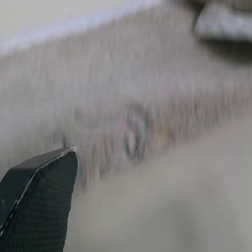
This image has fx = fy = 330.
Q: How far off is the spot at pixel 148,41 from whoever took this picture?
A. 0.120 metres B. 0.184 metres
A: B.
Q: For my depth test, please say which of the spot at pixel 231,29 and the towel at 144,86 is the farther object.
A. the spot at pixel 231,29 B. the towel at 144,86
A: A.
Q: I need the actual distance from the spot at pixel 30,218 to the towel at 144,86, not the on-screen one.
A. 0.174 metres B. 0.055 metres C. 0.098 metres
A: C.
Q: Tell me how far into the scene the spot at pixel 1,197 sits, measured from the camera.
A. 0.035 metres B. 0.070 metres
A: B.
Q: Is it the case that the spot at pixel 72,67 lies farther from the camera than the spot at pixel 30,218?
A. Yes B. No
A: A.
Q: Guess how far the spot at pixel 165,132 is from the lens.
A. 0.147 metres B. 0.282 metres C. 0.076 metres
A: A.
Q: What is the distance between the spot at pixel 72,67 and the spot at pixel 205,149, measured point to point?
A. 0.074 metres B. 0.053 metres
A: A.
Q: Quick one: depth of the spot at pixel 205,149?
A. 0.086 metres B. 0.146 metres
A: B.
